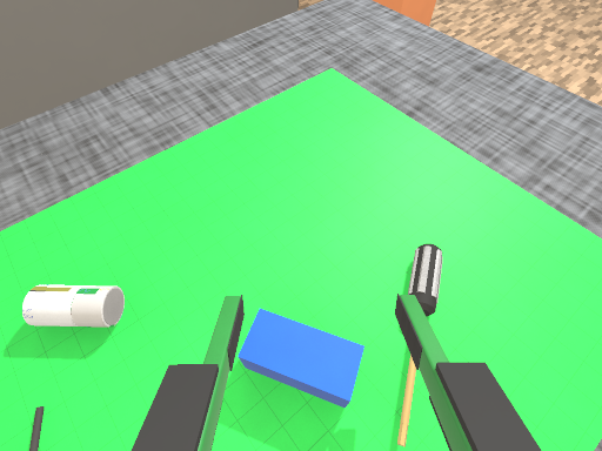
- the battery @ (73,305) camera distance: 20.8 cm
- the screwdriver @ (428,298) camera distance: 21.6 cm
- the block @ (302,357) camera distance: 18.6 cm
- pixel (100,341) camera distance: 22.0 cm
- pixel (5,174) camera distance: 30.9 cm
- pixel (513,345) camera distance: 21.6 cm
